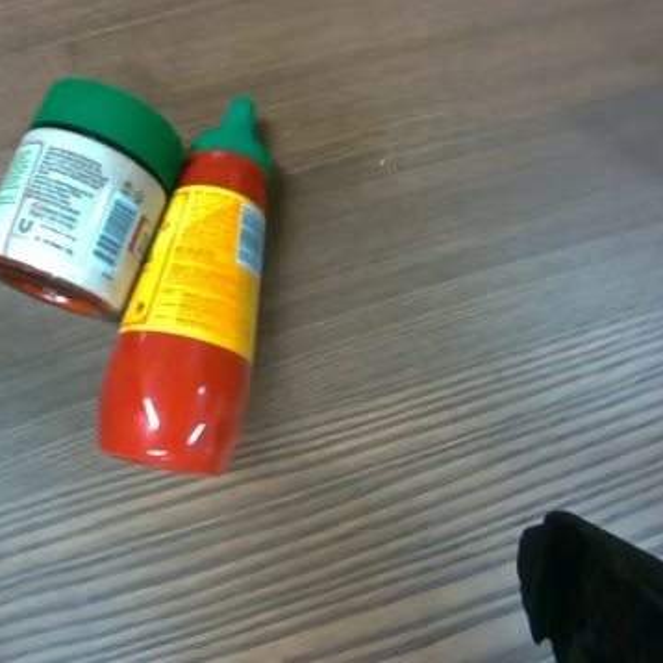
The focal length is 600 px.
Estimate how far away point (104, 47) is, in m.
0.317
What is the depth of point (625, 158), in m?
0.340
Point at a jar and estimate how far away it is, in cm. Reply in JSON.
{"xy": [71, 225], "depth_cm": 22.9}
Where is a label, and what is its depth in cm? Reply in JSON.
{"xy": [195, 300], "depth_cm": 24.0}
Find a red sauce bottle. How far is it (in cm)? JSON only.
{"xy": [178, 375], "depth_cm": 23.2}
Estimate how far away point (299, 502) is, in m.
0.286
